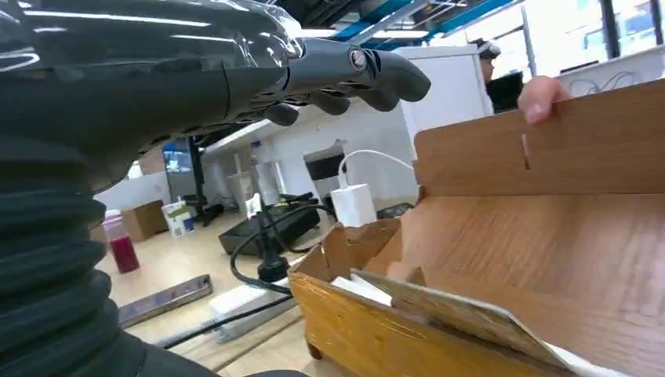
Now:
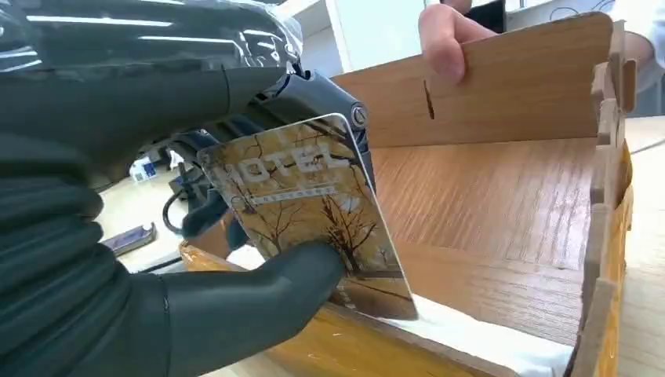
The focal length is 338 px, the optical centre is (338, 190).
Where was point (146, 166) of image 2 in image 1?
[185, 222]
